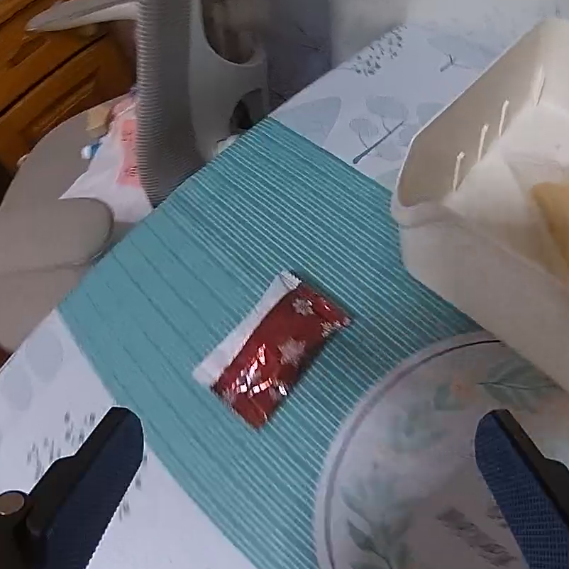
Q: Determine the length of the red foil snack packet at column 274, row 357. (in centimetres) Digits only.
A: 8.6
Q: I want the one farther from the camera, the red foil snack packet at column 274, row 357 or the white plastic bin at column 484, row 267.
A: red foil snack packet
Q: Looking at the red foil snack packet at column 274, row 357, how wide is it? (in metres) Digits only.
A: 0.044
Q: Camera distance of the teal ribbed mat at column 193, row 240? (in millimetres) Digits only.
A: 303
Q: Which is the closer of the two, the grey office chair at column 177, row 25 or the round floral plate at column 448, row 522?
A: round floral plate
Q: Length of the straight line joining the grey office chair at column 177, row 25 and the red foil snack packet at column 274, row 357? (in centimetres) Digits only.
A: 23.3
